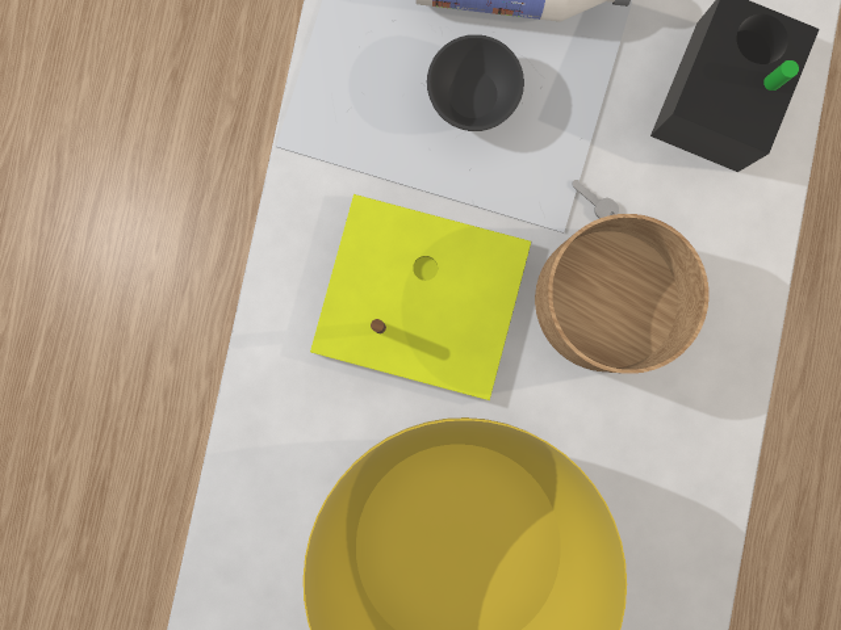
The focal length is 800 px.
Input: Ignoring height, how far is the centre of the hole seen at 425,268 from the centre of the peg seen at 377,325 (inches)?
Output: 2.7
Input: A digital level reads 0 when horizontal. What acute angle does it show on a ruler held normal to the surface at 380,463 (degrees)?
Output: 25
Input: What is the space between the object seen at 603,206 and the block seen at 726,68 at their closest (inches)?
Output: 2.9
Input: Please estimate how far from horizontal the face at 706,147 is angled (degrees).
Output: 90
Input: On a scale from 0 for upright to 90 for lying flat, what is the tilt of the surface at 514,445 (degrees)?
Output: 24
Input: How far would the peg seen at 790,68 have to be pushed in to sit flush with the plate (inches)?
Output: 1.3
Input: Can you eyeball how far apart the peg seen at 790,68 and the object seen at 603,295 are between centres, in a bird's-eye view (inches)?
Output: 8.8
